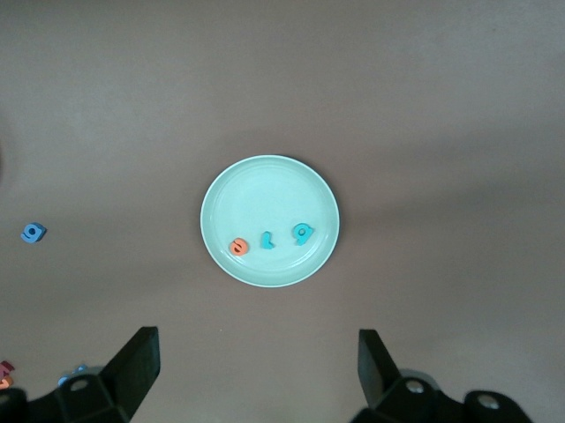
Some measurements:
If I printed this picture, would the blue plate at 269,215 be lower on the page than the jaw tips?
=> No.
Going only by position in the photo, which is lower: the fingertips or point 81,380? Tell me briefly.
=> In the photo, point 81,380 appears lower than the fingertips.
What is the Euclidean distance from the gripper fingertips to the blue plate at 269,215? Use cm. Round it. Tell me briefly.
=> The distance from the fingertips to the blue plate at 269,215 is 35cm.
